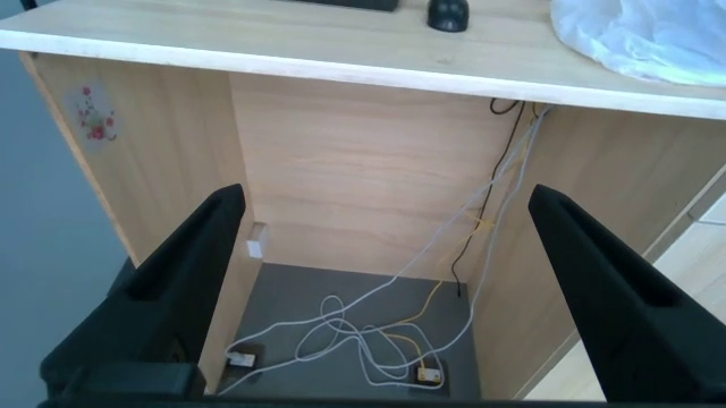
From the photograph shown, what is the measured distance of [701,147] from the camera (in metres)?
0.47

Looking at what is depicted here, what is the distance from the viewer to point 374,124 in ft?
3.15

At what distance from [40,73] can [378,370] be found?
1023mm

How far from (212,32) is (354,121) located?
0.56 metres

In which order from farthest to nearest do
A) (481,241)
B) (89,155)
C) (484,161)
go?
(481,241)
(484,161)
(89,155)

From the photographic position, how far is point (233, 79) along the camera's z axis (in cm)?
90.4

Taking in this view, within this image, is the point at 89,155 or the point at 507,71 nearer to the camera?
the point at 507,71

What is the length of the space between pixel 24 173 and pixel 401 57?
1663mm

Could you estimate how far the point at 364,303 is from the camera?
4.137ft

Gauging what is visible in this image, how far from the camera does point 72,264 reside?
1.28 meters

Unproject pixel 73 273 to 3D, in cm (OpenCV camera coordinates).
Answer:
(-97.6, 22.1, 125.6)

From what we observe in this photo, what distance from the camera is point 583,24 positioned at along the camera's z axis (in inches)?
17.37

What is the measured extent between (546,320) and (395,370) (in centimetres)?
50.8

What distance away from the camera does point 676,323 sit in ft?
0.25

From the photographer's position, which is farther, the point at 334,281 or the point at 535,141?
the point at 334,281

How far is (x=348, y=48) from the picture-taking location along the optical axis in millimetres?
404

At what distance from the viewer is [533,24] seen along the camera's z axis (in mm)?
518

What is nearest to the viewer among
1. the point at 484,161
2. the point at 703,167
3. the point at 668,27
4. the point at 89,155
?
the point at 668,27

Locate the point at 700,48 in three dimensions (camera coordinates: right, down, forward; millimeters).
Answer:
(321, -153, 366)

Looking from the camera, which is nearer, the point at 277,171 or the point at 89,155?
the point at 89,155

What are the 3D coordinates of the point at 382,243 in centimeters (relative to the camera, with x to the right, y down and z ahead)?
(5.9, 11.6, 124.7)

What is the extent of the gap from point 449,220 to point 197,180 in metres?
0.70

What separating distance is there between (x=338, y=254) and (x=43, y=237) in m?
1.05
